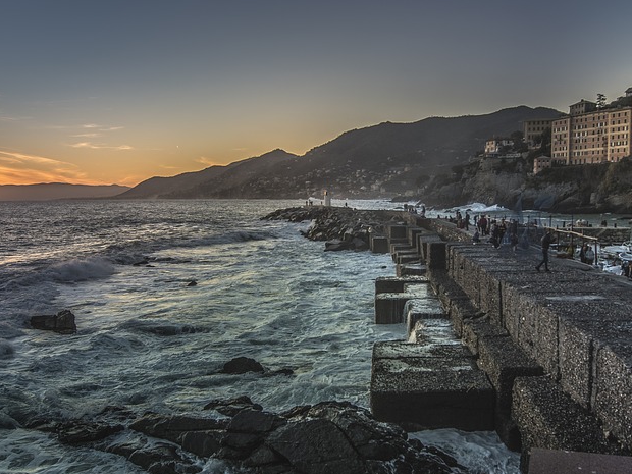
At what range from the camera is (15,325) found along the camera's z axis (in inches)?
681

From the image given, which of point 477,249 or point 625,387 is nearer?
point 625,387

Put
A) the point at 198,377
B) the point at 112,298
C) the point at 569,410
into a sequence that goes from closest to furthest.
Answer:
the point at 569,410 → the point at 198,377 → the point at 112,298

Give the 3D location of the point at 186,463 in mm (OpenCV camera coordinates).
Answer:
(-1607, 2845, 7494)

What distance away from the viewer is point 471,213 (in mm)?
60156

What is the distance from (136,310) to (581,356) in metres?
15.8

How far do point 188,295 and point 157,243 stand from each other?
95.6ft

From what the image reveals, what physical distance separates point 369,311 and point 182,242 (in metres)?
36.0

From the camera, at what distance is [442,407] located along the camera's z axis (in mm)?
7726

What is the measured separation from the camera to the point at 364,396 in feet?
31.5

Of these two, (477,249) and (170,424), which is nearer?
(170,424)

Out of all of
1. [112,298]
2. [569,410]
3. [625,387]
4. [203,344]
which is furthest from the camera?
[112,298]

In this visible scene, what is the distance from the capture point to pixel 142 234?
62722 mm

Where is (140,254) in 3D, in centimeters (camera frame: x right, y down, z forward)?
(-1127, 115, 3899)

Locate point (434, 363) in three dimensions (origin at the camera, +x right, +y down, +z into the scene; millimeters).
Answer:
(1797, 1896, 8680)

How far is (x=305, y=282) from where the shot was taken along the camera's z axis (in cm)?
2265

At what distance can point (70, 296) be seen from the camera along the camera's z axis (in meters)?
23.5

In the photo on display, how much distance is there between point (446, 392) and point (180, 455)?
3.56 m

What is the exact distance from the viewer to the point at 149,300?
21.3 metres

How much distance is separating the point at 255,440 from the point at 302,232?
46796 millimetres

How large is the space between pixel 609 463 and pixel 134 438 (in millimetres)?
6647

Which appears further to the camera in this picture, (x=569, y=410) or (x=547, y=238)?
(x=547, y=238)

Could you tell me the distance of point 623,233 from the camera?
33.3m
